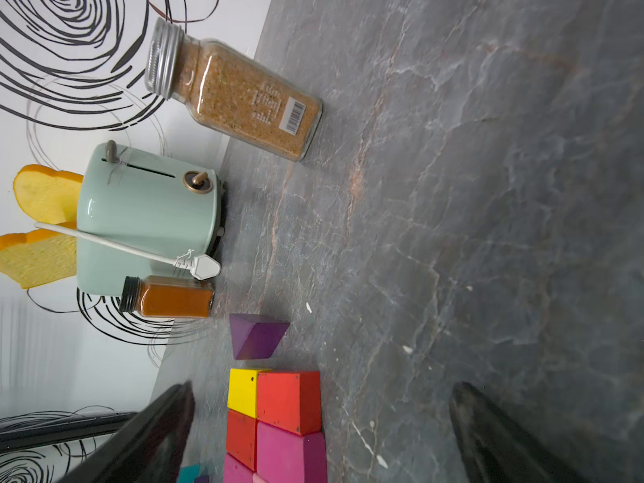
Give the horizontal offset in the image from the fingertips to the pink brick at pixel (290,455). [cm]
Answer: 2.0 cm left
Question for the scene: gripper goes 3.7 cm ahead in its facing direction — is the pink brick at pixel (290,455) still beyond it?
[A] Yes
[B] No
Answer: B
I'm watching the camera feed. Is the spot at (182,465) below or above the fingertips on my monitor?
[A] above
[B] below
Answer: B
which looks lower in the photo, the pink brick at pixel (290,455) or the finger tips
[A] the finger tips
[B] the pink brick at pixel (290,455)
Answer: B
